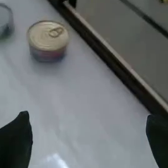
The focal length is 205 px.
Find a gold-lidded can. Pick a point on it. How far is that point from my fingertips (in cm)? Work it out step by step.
Where the fingertips would meet: at (92, 122), depth ≈ 10.9 cm
Gold-lidded can: at (47, 38), depth ≈ 40.4 cm
Forward = object depth − fingertip depth = 40.4 − 10.9 = 29.5 cm
Right of the fingertips ≈ -6.0 cm
Down from the fingertips ≈ -11.5 cm
Straight-line distance = √(forward² + right² + down²) = √(29.5² + (-6.0)² + (-11.5)²) = 32.2 cm
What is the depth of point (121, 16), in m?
1.83
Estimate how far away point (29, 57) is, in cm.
42.1
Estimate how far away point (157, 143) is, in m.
0.09
